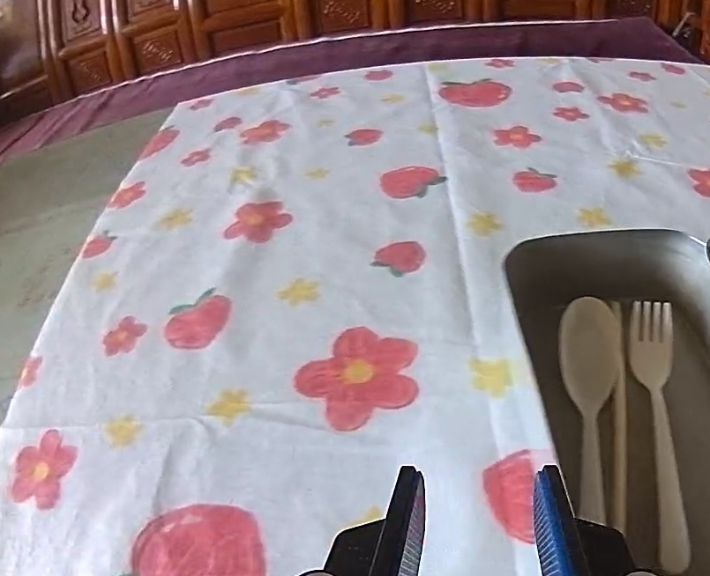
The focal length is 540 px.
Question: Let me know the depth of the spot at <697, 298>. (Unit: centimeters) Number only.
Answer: 26.6

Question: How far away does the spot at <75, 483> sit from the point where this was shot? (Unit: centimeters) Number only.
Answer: 27.8

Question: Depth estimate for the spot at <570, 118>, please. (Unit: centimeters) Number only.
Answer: 49.2

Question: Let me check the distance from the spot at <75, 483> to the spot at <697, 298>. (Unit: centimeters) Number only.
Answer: 38.2

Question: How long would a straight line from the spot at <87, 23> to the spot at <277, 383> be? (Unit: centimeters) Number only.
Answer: 140.1

